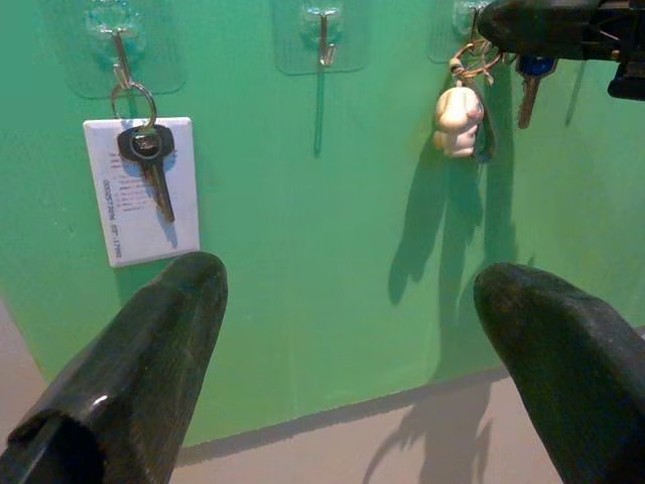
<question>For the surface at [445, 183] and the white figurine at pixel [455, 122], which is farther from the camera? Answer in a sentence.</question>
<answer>Out of the surface at [445, 183] and the white figurine at pixel [455, 122], the one further from the camera is the surface at [445, 183].</answer>
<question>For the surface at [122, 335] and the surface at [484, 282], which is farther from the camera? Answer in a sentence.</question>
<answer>Out of the surface at [122, 335] and the surface at [484, 282], the one further from the camera is the surface at [484, 282].</answer>
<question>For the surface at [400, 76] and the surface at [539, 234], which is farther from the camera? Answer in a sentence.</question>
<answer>Out of the surface at [400, 76] and the surface at [539, 234], the one further from the camera is the surface at [539, 234].</answer>
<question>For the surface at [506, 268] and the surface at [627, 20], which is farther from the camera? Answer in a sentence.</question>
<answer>Out of the surface at [506, 268] and the surface at [627, 20], the one further from the camera is the surface at [627, 20].</answer>
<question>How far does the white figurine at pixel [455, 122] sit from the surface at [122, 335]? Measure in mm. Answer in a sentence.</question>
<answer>Going straight from the surface at [122, 335] to the white figurine at pixel [455, 122] covers 217 mm.</answer>
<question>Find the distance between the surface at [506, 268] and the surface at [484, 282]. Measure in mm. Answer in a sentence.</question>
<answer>The surface at [484, 282] lies at a distance from the surface at [506, 268] of about 6 mm.</answer>
